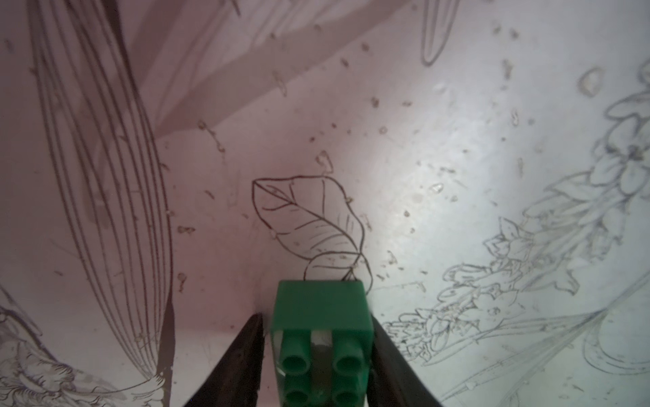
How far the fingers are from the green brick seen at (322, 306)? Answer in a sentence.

Measured from the fingertips, the green brick seen at (322, 306) is 0.023 meters away.

